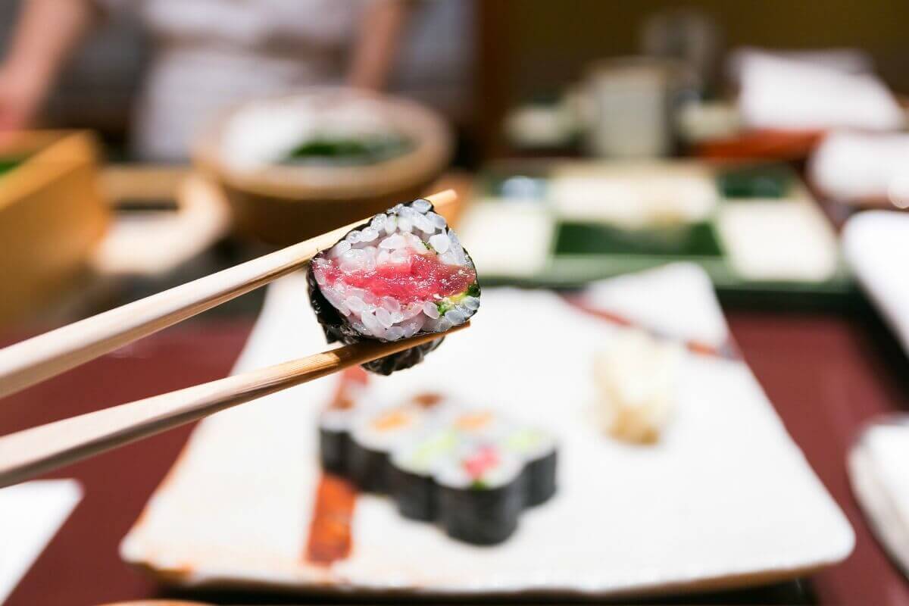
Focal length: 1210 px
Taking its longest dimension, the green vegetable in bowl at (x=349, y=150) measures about 12 cm.
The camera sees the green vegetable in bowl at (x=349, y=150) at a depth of 113 cm.
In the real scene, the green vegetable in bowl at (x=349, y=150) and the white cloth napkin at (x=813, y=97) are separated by 55 cm, point to point.
